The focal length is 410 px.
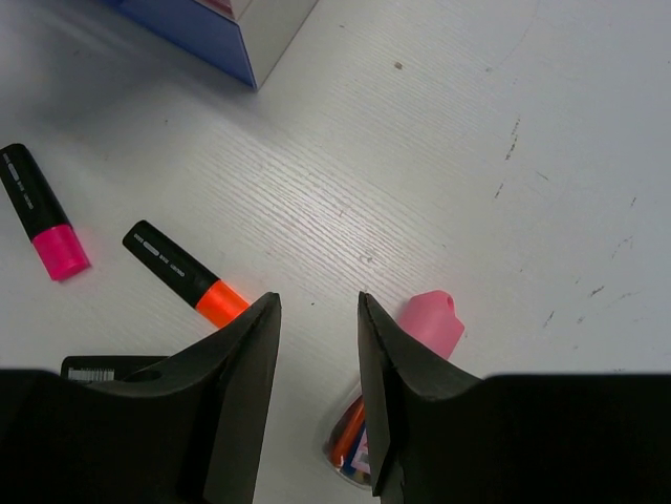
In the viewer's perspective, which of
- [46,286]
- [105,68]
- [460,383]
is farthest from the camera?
[105,68]

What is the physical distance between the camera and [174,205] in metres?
0.31

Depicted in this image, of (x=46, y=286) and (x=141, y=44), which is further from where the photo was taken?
(x=141, y=44)

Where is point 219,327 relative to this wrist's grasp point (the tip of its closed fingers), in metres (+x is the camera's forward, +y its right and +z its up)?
(0.137, -0.075, -0.031)

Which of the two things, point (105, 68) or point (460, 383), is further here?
point (105, 68)

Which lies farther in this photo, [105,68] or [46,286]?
[105,68]

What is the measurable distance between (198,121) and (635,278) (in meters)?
0.36

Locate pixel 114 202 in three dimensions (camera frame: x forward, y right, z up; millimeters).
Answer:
(305, -165, 42)

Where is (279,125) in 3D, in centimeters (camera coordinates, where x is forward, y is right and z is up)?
(31.7, -4.4, 10.3)

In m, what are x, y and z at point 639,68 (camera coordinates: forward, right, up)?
(0.335, 0.250, 0.156)

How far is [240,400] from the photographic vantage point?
0.295 ft

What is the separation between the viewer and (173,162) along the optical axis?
31.0cm

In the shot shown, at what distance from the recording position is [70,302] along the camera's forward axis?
0.29 m

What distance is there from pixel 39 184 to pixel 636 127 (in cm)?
46.3

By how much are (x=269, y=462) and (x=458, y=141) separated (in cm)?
27.8

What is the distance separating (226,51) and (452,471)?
30.4cm

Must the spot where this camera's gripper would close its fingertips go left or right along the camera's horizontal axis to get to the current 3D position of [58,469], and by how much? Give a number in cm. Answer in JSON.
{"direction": "left", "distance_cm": 1.9}

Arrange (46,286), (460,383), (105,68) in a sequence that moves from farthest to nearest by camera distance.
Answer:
(105,68) → (46,286) → (460,383)

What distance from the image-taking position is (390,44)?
329mm

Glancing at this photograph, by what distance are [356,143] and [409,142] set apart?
4.1 centimetres

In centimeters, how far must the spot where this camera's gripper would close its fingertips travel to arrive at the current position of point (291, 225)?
16.7

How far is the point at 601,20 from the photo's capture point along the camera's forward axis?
1.113ft

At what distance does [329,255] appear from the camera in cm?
30.7

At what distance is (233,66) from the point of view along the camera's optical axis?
303mm

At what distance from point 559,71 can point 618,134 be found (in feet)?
0.23

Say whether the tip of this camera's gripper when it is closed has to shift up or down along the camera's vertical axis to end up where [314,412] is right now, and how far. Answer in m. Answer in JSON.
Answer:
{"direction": "down", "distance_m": 0.094}

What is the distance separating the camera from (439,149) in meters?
0.32
